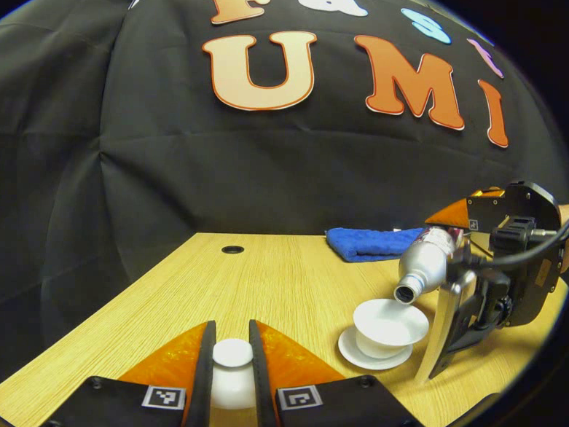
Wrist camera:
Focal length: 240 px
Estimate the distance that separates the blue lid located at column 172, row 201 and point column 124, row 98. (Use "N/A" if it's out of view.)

N/A

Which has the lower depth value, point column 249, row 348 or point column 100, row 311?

point column 249, row 348

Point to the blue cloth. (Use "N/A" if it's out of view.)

column 368, row 242

